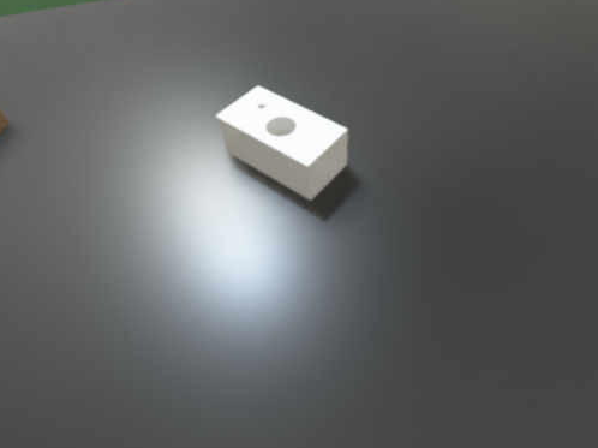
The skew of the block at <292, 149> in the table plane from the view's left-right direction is 39°.
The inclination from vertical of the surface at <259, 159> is 0°.
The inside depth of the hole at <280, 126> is 0.012 m.
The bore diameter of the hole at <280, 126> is 0.020 m.
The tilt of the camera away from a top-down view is 36°.
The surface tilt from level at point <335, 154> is 90°.
